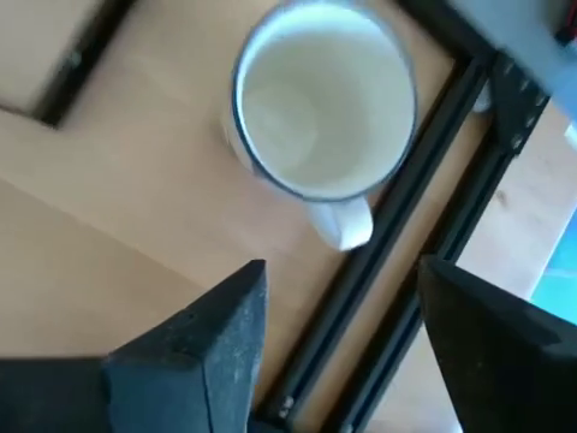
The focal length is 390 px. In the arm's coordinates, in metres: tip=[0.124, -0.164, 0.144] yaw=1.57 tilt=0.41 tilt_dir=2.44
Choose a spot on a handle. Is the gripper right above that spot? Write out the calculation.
Handle: pixel (341, 220)
Going straight down, the gripper lands at: (253, 233)
Gap right in the picture ≈ 0.026 m
Gap up in the picture ≈ 0.013 m
Picture right, in the arm's axes = (cos(yaw), sin(yaw)) = (cos(1.57), sin(1.57)) = (0.001, 1.000)
Picture up, in the arm's axes = (-sin(yaw), cos(yaw)) = (-1.000, 0.001)
Move = gap right × picture right + gap up × picture up = 0.026 × (0.001, 1.000) + 0.013 × (-1.000, 0.001) = (-0.013, 0.026) m
New position = tip + move = (0.124, -0.164) + (-0.013, 0.026) = (0.111, -0.138) m
Length of the move = √((-0.013)² + 0.026²) = 0.029 m
Lined up (within 0.02 m)? 0.029 ≥ 0.02, so no
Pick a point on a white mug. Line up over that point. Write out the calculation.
White mug: pixel (320, 116)
Going straight down, the gripper lands at: (253, 233)
Gap right in the picture ≈ 0.045 m
Gap up in the picture ≈ 0.079 m
Picture right, in the arm's axes = (cos(yaw), sin(yaw)) = (cos(1.57), sin(1.57)) = (0.001, 1.000)
Picture up, in the arm's axes = (-sin(yaw), cos(yaw)) = (-1.000, 0.001)
Move = gap right × picture right + gap up × picture up = 0.045 × (0.001, 1.000) + 0.079 × (-1.000, 0.001) = (-0.079, 0.045) m
New position = tip + move = (0.124, -0.164) + (-0.079, 0.045) = (0.045, -0.119) m
Length of the move = √((-0.079)² + 0.045²) = 0.091 m
Lined up before moving (within 0.02 m)? 0.091 ≥ 0.02, so no
